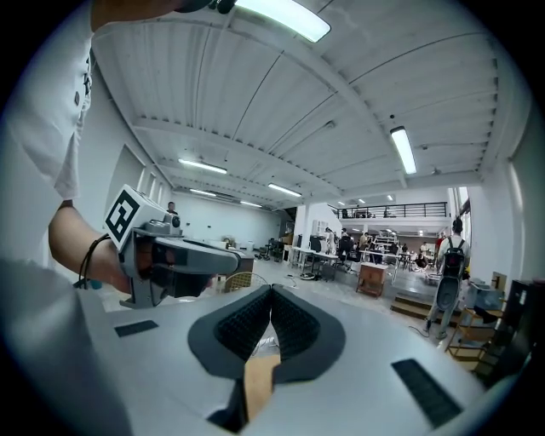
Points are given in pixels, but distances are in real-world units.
- Euclidean point (x=211, y=178)–point (x=182, y=130): 2.60 metres.
- closer to viewer point (x=249, y=270) vs point (x=160, y=165): Point (x=249, y=270).
- measured distance point (x=348, y=231) to point (x=336, y=289): 4.57 metres.
- point (x=211, y=178) to point (x=336, y=289) depth separation: 1.39 metres.
- distance camera to point (x=182, y=130): 1.66 metres.
- camera range gap point (x=348, y=231) over point (x=300, y=199): 0.99 metres.
